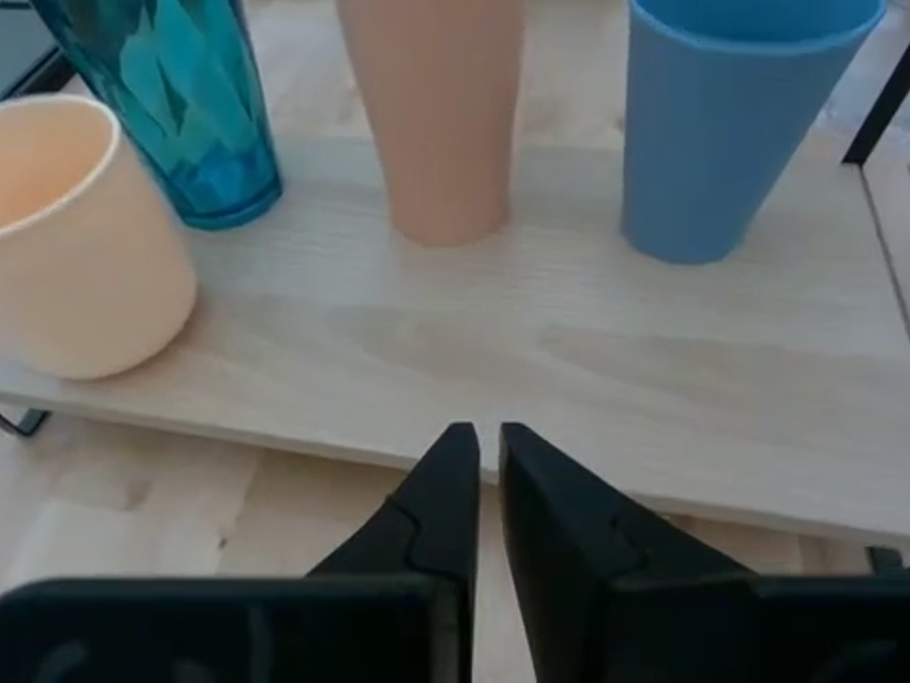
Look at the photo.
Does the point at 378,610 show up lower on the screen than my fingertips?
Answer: Yes.
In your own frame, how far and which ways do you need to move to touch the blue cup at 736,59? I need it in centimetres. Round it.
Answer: 9 cm right, 8 cm up, 12 cm forward.
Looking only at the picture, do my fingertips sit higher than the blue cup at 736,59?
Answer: No.
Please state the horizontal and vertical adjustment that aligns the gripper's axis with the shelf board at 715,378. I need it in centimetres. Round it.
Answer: 10 cm right, 4 cm down.
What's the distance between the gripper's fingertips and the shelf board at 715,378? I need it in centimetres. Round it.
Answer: 17 cm.
